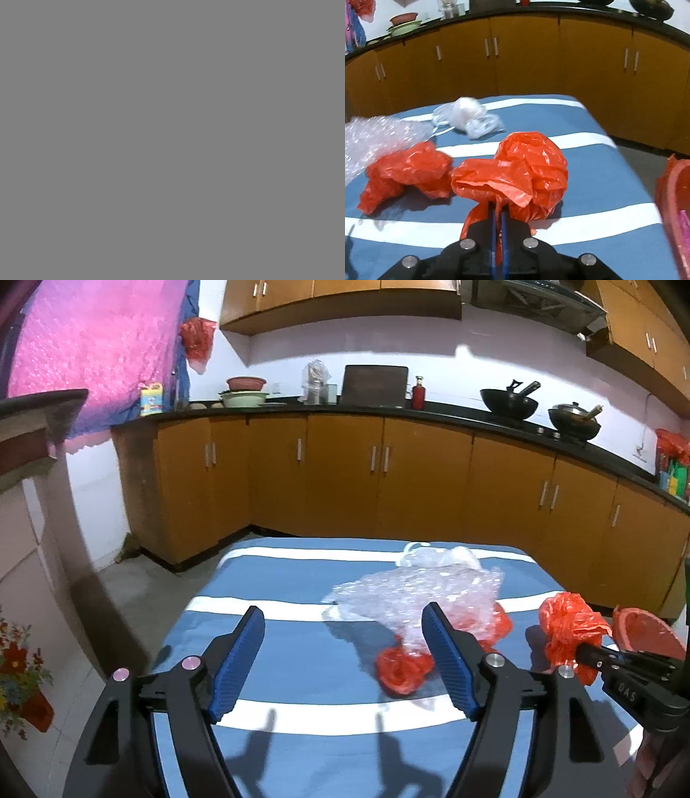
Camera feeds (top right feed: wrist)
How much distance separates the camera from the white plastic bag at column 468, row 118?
28.0 cm.
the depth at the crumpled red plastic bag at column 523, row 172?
12.0 cm.
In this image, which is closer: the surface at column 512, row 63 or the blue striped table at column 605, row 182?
The blue striped table at column 605, row 182.
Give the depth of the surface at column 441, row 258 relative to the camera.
5.9 cm.
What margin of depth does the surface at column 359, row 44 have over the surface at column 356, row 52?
28.9 cm.
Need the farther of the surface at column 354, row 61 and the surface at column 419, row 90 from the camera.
The surface at column 419, row 90.
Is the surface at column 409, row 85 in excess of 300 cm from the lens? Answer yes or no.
No.
